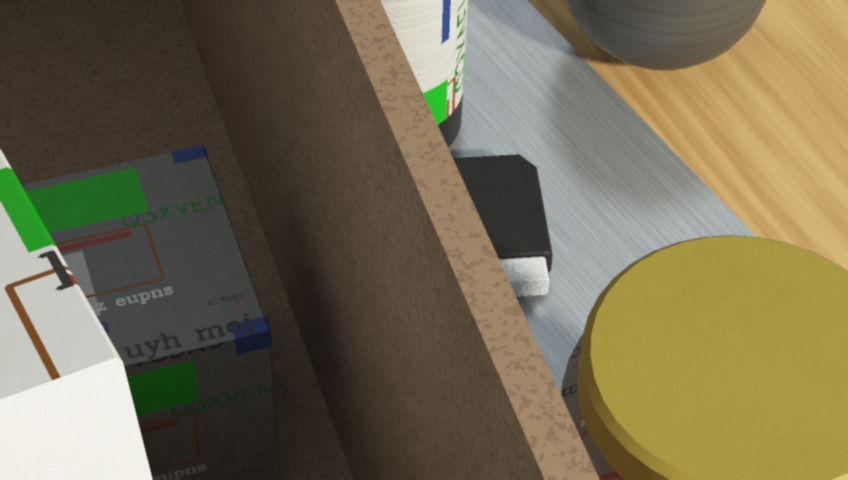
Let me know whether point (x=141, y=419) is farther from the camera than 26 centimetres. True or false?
true
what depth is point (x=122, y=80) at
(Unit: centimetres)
64.9
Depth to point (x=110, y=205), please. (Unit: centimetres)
52.1
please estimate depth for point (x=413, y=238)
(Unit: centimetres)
41.0
